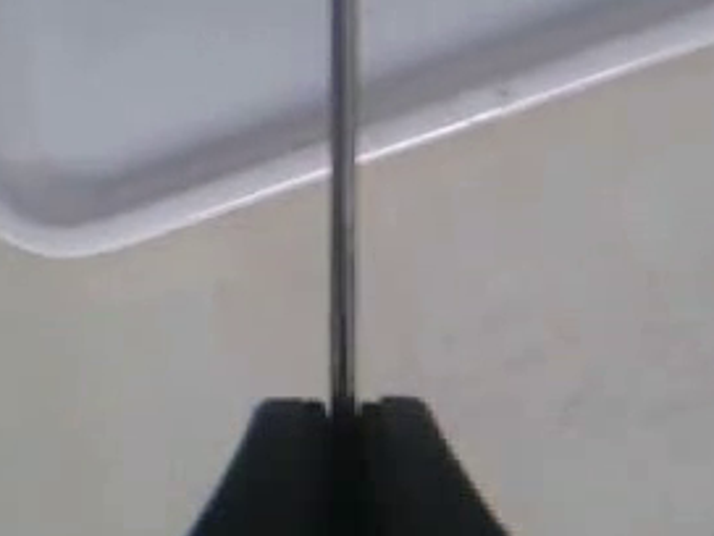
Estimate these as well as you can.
distance from camera to pixel <594, 492>: 0.23 m.
distance from camera to pixel <17, 398>: 0.27 m.
distance from camera to pixel <24, 508>: 0.26 m.
distance from camera to pixel <591, 411>: 0.24 m.
distance from camera to pixel <269, 421>: 0.11 m.
distance from camera to pixel <455, 292>: 0.25 m.
